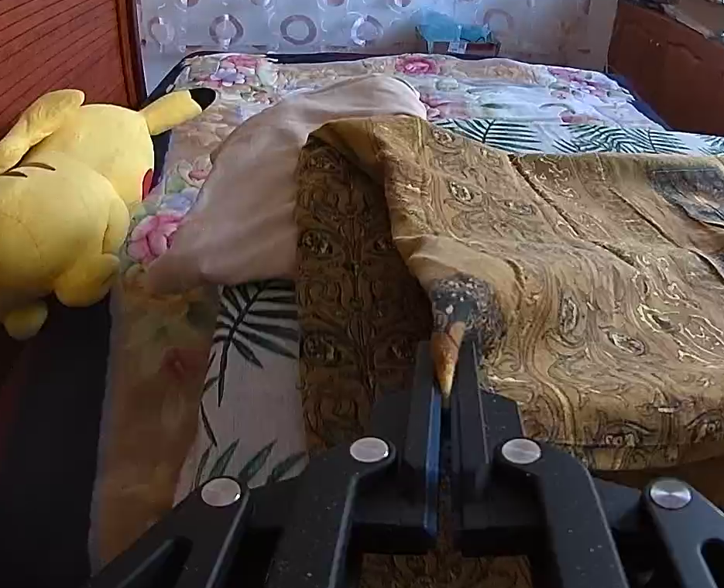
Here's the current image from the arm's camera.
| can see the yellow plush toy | YES |
